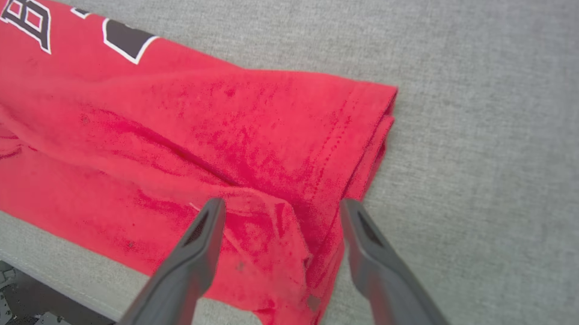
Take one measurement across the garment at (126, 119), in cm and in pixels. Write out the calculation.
Real span ≈ 13.4 cm
Endpoints: (93, 251), (148, 33)
Span in pixels = sqrt((148 - 93)^2 + (251 - 33)^2) = 225 px
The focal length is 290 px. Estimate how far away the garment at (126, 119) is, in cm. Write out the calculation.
Distance = focal length * real span / span in pixels = 290 * 13.4 / 225 = 17.3 cm
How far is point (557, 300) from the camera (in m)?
0.123
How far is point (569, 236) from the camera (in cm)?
12.4
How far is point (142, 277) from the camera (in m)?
0.180
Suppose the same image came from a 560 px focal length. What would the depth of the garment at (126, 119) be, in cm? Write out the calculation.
Distance = focal length * real span / span in pixels = 560 * 13.4 / 225 = 33.4 cm
